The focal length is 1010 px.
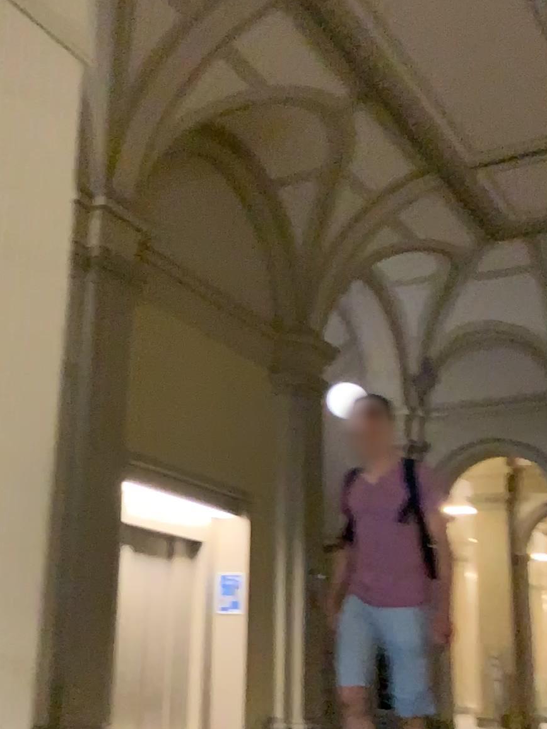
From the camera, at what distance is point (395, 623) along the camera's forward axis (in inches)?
164

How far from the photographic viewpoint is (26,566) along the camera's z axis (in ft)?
11.3

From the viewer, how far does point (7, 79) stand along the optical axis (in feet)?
12.5

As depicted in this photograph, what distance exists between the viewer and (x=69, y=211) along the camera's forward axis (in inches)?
159

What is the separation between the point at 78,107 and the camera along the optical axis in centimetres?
424

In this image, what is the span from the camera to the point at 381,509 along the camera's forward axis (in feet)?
14.3

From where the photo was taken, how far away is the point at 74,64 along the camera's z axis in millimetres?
4202
